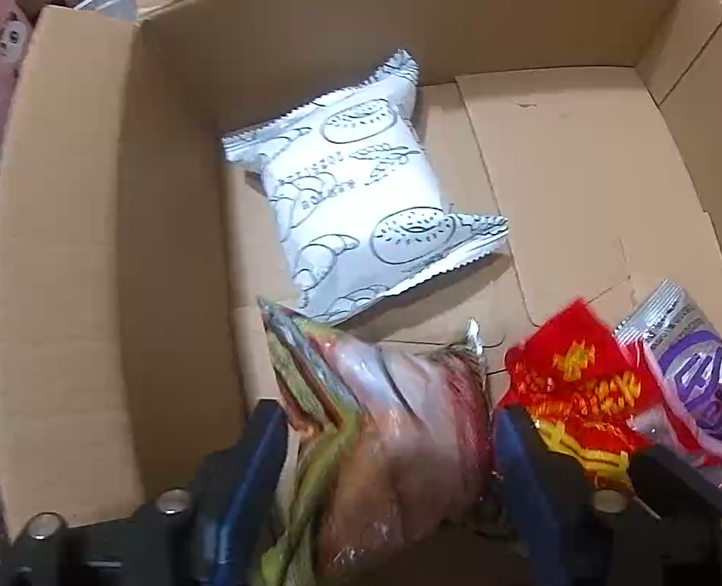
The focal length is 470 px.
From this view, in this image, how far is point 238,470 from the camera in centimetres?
8.9

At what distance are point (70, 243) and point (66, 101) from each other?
1.71 inches

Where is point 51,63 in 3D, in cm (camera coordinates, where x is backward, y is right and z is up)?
(-10.2, -9.2, 6.7)

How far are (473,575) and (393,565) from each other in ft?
0.11

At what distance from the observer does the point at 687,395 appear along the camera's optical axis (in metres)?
0.13

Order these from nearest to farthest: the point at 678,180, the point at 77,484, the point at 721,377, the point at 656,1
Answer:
1. the point at 77,484
2. the point at 721,377
3. the point at 656,1
4. the point at 678,180

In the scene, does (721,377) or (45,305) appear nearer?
(45,305)

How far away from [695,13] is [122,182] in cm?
23.7

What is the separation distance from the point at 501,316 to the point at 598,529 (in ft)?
0.39

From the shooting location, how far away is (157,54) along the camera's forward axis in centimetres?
14.5

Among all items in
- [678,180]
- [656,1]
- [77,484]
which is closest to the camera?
[77,484]

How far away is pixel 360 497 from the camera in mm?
110

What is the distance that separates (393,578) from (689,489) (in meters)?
0.13

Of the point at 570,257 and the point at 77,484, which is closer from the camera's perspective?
the point at 77,484

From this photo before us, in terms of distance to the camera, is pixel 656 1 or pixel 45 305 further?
pixel 656 1

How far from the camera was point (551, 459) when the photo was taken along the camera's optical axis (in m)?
0.09

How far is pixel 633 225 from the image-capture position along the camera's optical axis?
0.600 feet

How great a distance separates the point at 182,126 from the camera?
0.539 ft

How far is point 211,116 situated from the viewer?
0.626 feet

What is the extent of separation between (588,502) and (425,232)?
0.10 metres

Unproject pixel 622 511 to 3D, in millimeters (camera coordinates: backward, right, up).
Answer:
(-67, 46, -40)

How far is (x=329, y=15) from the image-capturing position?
0.15 m

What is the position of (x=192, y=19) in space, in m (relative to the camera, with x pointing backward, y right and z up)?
(-0.139, -0.062, 0.098)
